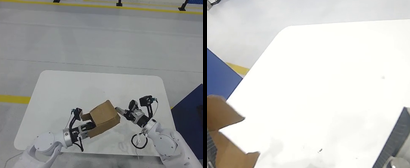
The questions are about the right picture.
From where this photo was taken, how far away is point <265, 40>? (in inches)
98.0 in.

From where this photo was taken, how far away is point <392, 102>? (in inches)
14.7 in.

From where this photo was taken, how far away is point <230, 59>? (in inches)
106.6 in.

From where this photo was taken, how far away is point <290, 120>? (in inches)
18.2 in.

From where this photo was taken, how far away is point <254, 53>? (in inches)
95.4 in.

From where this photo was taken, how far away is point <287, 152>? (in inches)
15.9 in.

